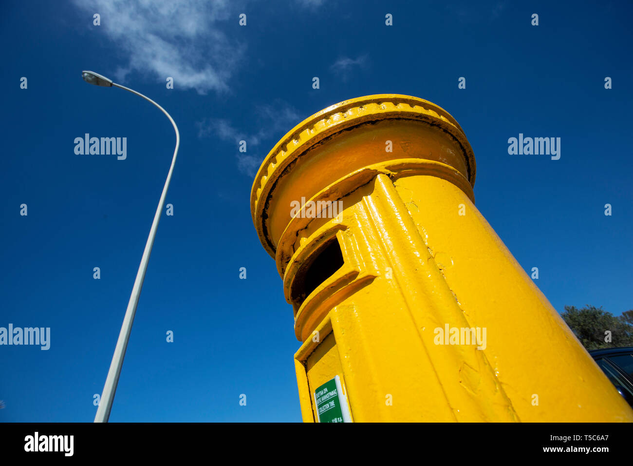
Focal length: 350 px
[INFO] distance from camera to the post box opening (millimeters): 968
